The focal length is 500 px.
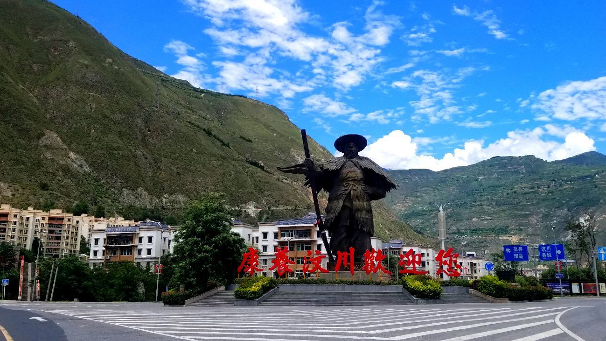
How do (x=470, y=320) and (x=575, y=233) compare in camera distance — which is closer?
(x=470, y=320)

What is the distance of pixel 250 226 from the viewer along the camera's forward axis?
230 feet

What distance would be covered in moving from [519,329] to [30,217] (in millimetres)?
80375

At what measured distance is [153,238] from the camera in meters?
68.7

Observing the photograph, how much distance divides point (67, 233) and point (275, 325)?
7613 centimetres

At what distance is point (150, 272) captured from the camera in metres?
56.7

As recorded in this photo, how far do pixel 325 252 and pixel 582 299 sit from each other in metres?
34.6

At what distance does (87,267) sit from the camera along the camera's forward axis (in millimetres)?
51815

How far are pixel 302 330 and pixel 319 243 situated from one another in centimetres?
5303

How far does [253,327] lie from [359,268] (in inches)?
654

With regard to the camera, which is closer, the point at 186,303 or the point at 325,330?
the point at 325,330

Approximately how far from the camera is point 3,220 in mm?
77096

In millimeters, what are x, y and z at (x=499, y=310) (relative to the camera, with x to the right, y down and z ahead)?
(7467, 5314, 18940)

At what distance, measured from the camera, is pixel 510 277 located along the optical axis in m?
36.1

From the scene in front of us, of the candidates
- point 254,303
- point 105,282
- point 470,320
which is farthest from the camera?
point 105,282

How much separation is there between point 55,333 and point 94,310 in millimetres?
15394

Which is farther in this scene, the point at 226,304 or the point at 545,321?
the point at 226,304

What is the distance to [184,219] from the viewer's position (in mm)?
33587

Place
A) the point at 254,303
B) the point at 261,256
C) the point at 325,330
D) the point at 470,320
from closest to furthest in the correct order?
1. the point at 325,330
2. the point at 470,320
3. the point at 254,303
4. the point at 261,256

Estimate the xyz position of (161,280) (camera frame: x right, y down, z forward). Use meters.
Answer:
(-14.17, 11.07, 51.28)

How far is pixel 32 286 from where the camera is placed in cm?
4741

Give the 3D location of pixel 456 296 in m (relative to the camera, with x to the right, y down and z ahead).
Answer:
(8.41, 6.86, 27.34)

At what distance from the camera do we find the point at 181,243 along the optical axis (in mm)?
32660
